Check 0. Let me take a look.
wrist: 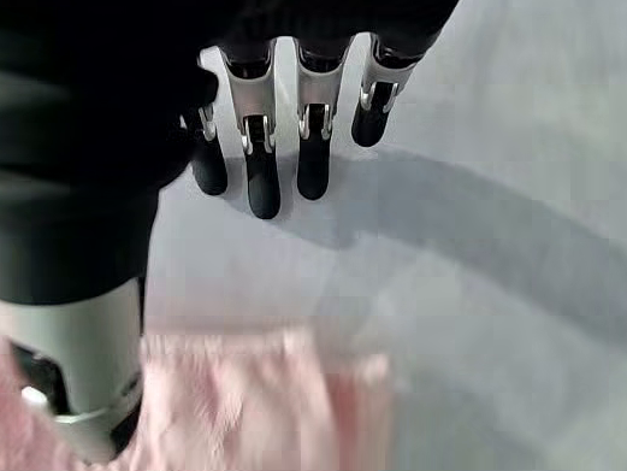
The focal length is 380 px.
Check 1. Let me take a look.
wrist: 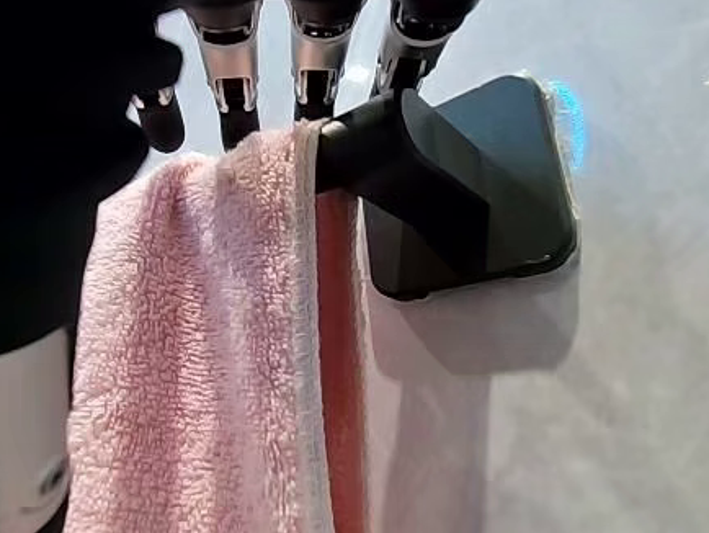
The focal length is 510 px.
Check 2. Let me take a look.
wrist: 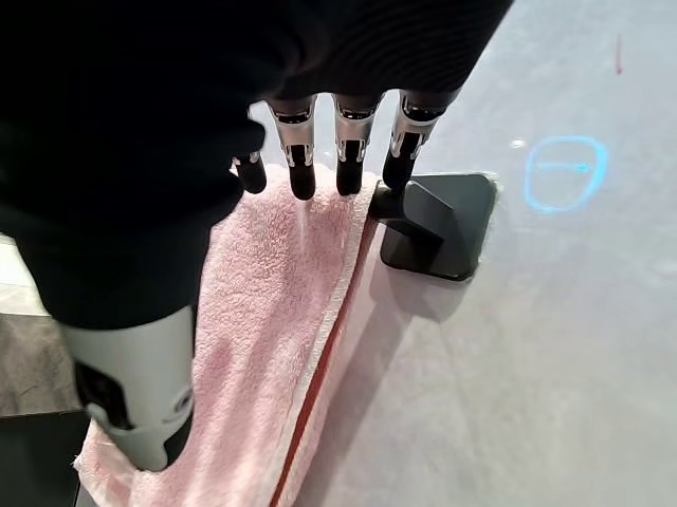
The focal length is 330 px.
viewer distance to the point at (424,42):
7.5 cm
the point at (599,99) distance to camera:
21.3 cm
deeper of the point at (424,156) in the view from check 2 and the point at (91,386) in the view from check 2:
the point at (424,156) in the view from check 2
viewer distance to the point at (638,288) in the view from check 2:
17.7 cm
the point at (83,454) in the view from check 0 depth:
7.9 cm
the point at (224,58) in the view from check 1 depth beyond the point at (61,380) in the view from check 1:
6.7 cm
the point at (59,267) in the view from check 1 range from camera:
6.1 cm
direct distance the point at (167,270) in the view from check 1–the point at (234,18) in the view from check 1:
6.6 cm
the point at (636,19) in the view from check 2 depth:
20.9 cm
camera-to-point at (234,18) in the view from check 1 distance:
12.1 cm
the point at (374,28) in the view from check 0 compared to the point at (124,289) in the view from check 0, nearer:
the point at (124,289) in the view from check 0
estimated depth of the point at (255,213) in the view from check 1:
13.2 cm
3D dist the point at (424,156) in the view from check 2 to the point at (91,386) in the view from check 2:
28.6 cm
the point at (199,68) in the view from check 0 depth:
6.3 cm
